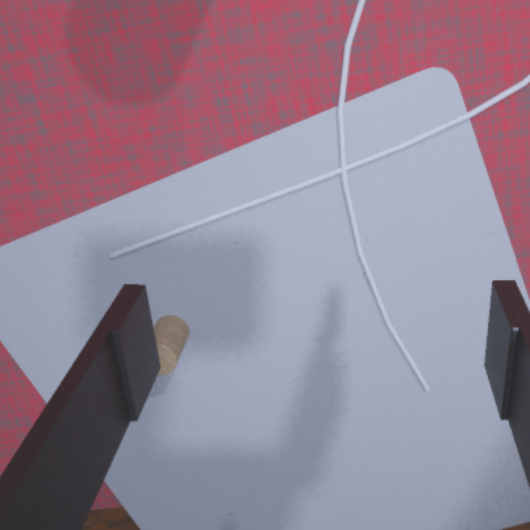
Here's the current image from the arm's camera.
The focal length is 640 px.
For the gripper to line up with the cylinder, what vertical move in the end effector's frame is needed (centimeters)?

14.3 down

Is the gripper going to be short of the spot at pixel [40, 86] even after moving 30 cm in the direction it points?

no

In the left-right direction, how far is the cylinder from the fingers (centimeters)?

9.9 to the left

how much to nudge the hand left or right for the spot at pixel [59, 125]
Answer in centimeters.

15.5 to the left

